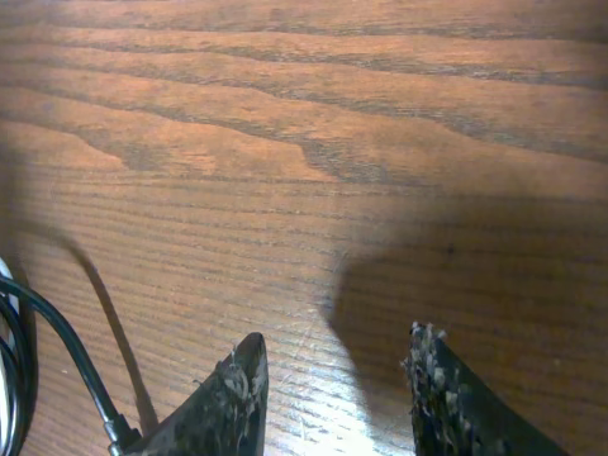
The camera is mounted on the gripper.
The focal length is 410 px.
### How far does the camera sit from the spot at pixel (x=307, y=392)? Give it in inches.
4.8 inches

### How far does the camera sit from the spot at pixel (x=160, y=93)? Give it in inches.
6.4 inches

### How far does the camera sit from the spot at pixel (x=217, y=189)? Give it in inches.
5.8 inches

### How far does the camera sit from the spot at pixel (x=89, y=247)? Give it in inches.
6.7 inches

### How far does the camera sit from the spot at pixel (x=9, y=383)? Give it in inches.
6.4 inches

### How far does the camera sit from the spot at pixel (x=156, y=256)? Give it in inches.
6.1 inches

